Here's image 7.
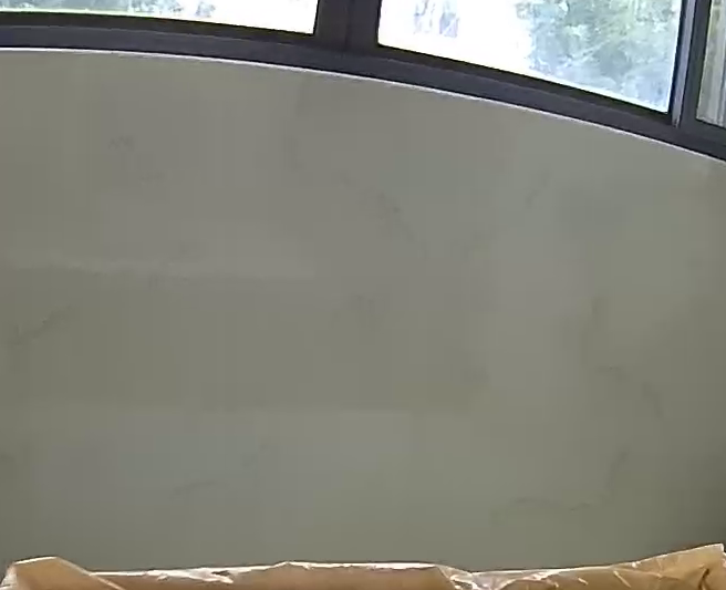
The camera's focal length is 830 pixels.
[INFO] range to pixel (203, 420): 1.4 metres.
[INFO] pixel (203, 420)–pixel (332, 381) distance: 0.2 metres.
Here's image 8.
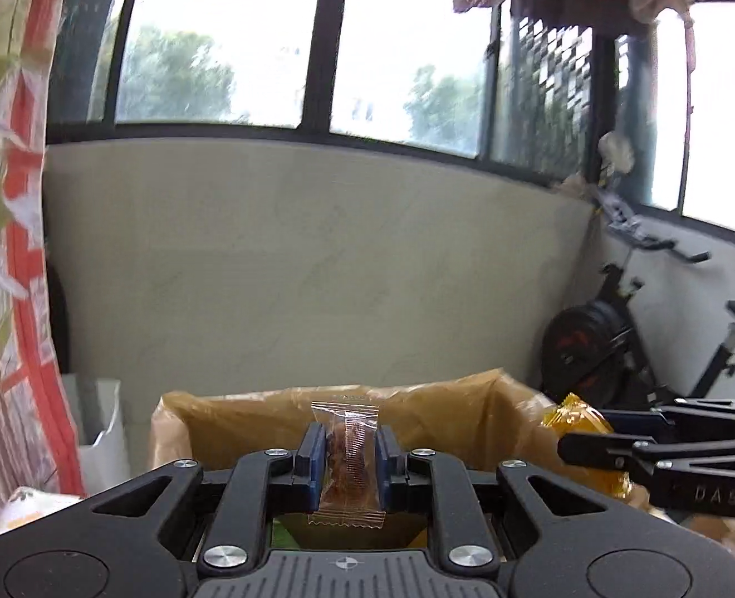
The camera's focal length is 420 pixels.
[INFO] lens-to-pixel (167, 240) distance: 1.2 metres.
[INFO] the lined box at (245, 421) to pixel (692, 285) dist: 1.8 metres.
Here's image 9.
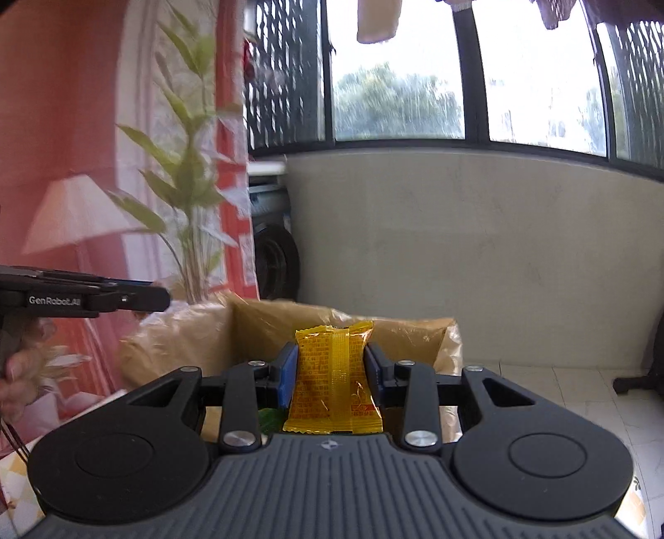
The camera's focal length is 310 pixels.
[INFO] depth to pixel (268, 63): 1.5 metres.
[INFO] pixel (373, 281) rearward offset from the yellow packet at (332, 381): 1.3 metres.
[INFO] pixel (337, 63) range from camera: 1.4 metres.
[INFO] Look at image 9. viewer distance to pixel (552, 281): 1.1 metres.
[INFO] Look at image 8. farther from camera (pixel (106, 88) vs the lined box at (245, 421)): Pixel (106, 88).
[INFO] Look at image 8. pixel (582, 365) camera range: 1.6 metres.
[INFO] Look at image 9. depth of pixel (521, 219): 1.1 metres.
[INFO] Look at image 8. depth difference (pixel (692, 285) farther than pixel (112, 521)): 1.3 metres.
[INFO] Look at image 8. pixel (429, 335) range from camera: 1.7 metres.
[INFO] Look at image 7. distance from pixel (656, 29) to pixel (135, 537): 1.5 metres.
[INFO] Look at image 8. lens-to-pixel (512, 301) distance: 1.8 metres.
